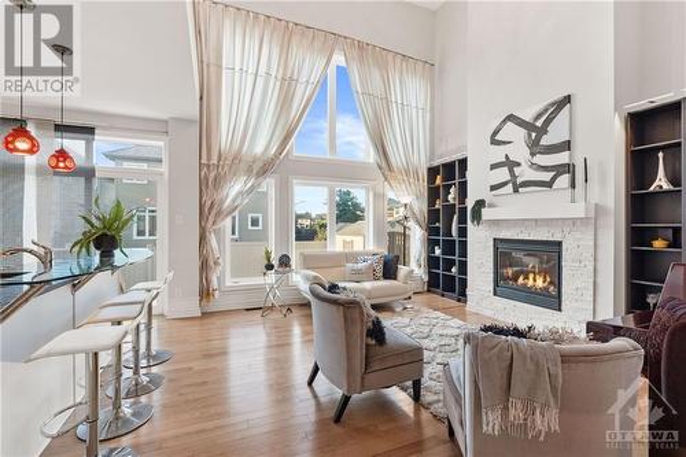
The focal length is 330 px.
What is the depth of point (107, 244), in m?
2.707
